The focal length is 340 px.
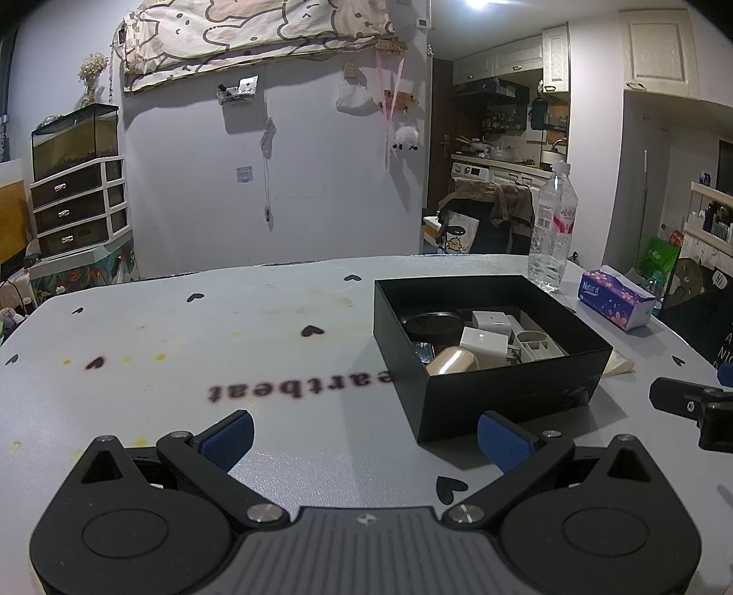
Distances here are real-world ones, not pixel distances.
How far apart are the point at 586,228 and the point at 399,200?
3.759 feet

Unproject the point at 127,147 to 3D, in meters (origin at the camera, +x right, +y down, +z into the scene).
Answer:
(-0.839, -0.660, 0.850)

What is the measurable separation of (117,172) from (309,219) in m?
0.745

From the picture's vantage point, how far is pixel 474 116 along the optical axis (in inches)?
111.16

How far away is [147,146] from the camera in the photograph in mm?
877

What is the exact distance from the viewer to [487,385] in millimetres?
235

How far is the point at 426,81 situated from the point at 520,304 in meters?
1.035

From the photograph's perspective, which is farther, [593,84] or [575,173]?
[575,173]

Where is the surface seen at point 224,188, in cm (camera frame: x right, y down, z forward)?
(-49.0, -50.5, 104.0)

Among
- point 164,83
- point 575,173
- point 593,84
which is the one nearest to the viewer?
point 164,83

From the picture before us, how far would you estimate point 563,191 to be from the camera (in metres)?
0.438

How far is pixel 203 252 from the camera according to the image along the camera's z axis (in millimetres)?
1130

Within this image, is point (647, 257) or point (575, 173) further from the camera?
point (575, 173)

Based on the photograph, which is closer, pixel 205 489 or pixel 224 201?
pixel 205 489

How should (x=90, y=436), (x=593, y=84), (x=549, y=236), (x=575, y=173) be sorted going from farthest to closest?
(x=575, y=173) → (x=593, y=84) → (x=549, y=236) → (x=90, y=436)

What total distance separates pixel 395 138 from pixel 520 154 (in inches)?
84.34

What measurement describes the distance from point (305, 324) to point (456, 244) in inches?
39.99

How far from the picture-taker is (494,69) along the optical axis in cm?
199.0

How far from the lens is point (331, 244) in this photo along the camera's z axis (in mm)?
1229

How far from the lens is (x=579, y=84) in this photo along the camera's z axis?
4.038ft

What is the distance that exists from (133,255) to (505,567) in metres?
1.365

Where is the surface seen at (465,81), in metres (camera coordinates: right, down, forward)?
(0.919, -2.327, 2.417)

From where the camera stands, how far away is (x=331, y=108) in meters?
0.973
